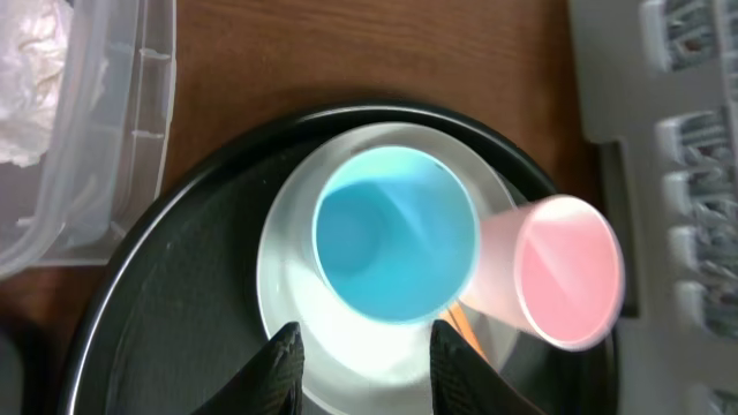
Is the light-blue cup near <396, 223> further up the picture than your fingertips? Yes.
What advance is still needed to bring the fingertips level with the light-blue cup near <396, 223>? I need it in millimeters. 149 millimeters.
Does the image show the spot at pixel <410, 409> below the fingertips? Yes.
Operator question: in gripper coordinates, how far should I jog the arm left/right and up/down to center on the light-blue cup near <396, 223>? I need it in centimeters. Right 1.8 centimeters and down 4.6 centimeters.
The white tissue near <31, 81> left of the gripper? Yes.
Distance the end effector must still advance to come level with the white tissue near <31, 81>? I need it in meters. 0.097 meters.
